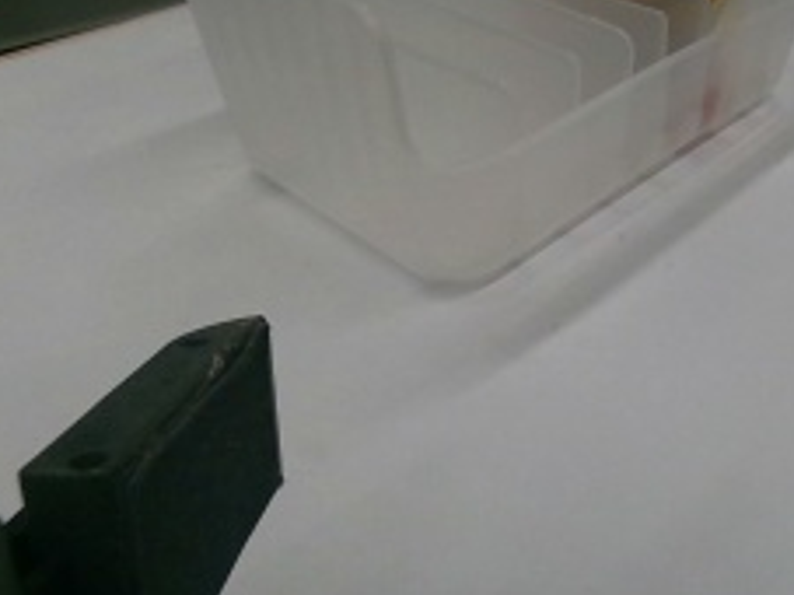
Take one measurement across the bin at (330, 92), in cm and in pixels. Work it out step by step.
Actual size ≈ 22.8 cm
Edge pixels: (225, 92), (767, 92)
Size in pixels = 767 − 225 = 542 px
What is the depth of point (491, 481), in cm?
19.5
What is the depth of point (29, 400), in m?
0.217
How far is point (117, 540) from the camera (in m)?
0.063
